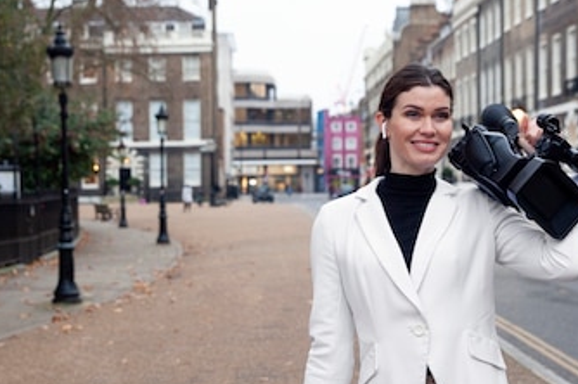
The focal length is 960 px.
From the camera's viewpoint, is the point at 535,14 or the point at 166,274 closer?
the point at 166,274

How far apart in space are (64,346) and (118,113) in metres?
20.7

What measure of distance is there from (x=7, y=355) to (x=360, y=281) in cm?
744

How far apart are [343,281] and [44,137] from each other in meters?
24.8

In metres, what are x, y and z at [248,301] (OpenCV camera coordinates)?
(-0.56, 1.51, 13.26)

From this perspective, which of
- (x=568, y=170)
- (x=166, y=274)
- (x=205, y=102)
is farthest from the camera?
(x=205, y=102)

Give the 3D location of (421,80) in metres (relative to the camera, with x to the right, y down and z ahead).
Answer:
(0.36, -0.30, 2.58)

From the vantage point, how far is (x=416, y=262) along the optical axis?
2504 millimetres

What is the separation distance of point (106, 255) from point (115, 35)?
28.5ft

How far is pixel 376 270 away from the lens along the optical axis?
253 cm

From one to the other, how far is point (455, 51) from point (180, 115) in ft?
78.8

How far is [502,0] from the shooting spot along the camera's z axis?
52.6m

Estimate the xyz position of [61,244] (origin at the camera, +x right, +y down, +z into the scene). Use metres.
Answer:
(-3.13, 0.72, 13.31)

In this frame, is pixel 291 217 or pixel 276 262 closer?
pixel 276 262

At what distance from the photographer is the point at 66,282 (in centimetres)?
1339

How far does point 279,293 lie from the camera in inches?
560

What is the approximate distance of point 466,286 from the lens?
8.31 ft

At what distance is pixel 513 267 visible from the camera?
8.63 ft

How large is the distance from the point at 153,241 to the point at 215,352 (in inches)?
731

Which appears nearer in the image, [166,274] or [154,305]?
[154,305]

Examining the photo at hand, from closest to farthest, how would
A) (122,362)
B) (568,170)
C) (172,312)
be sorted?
(568,170) → (122,362) → (172,312)

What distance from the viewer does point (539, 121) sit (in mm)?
2490

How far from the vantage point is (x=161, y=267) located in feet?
63.0
